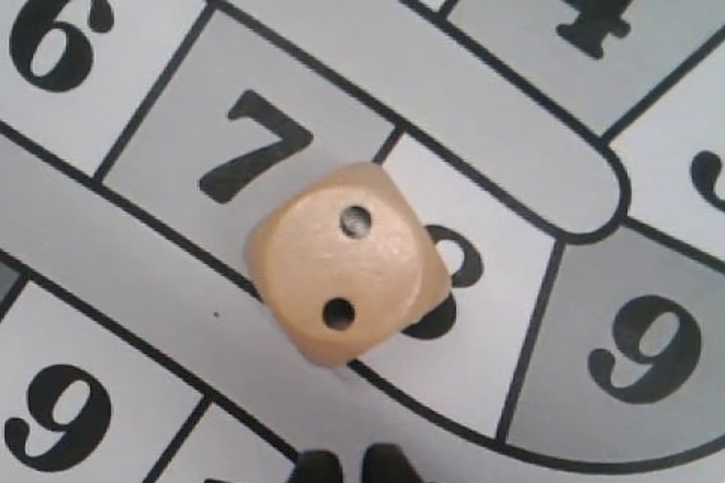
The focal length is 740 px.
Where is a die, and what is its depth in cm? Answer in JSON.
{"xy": [347, 269], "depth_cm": 12.4}
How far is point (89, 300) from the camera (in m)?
0.157
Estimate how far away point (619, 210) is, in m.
0.149
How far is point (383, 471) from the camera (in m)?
0.104
